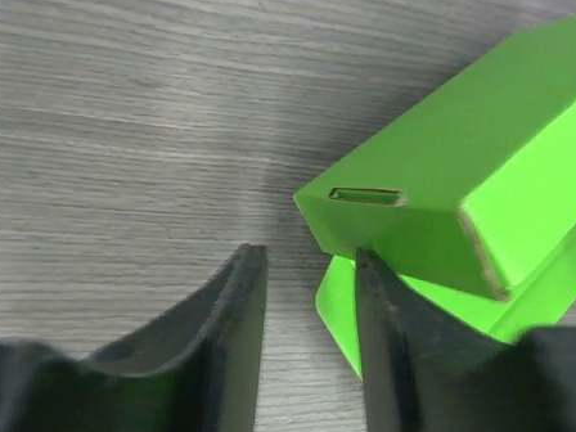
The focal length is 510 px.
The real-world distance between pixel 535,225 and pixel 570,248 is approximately 6.0 inches.
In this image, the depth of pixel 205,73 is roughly 7.6 inches.
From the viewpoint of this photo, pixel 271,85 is 7.9 inches away.
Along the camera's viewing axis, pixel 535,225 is 4.3 inches out.
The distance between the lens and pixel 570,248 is 9.3 inches.
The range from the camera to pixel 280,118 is 8.0 inches.
